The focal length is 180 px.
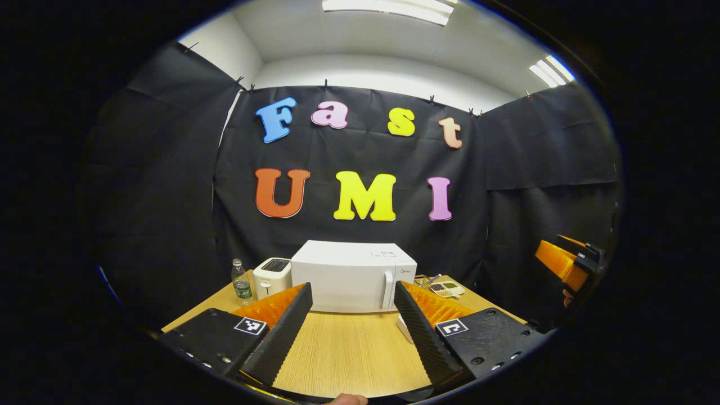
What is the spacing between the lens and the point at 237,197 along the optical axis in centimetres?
81.1

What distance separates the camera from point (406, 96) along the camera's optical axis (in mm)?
981

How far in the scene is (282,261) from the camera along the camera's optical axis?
0.644 meters

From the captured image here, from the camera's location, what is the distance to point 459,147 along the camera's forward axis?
994mm

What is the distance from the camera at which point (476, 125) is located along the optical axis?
103.0 centimetres

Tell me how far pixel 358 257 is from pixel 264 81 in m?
1.444

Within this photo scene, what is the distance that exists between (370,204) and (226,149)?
90.5 centimetres

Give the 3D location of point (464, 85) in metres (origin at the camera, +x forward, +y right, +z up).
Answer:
(1.144, 1.074, 1.353)

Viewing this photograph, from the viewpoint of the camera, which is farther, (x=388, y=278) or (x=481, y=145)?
(x=481, y=145)

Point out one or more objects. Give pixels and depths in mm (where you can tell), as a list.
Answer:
- white microwave (353, 275): 493 mm
- plastic bottle (241, 283): 432 mm
- white toaster (272, 277): 494 mm
- wooden table (348, 354)

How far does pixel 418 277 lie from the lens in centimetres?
85.1

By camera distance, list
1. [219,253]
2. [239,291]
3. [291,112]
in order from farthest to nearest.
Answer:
[291,112] > [219,253] > [239,291]

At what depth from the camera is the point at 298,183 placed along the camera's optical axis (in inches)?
35.42

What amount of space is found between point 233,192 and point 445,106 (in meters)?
1.529

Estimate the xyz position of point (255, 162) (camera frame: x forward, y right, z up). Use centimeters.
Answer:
(85.7, -56.0, 27.3)

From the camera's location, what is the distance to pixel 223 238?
2.581 ft

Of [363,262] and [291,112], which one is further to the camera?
[291,112]

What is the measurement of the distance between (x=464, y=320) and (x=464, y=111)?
153.8 cm
